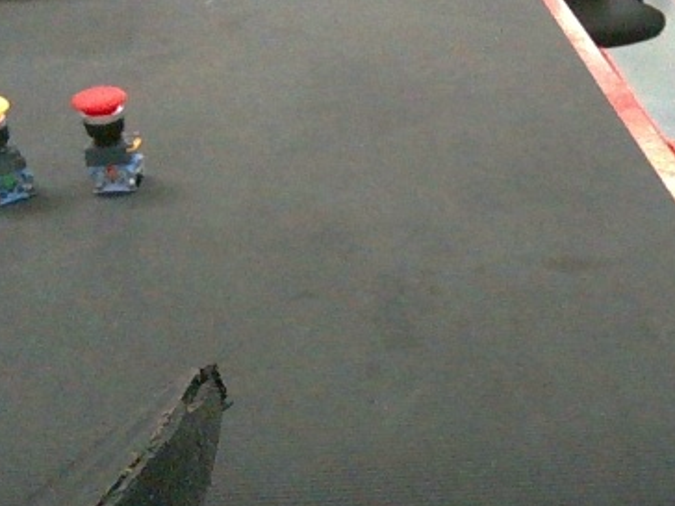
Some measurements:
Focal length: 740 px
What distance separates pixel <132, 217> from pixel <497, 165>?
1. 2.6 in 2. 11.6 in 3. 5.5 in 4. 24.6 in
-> 2
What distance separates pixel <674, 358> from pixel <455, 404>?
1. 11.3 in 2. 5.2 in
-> 2
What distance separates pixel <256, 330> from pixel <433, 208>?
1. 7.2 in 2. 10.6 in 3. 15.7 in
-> 1
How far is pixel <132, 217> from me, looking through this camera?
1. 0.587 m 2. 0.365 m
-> 1
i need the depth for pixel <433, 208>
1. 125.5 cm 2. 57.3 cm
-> 2
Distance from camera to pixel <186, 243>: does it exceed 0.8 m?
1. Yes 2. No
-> 2
